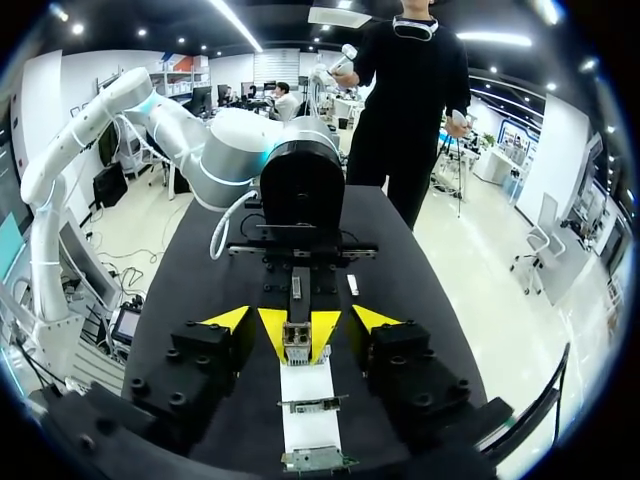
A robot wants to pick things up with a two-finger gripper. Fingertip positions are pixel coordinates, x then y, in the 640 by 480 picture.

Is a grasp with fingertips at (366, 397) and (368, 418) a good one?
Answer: No

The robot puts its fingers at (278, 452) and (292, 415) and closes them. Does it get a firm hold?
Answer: No

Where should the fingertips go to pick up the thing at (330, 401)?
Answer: [[315, 383], [322, 426]]

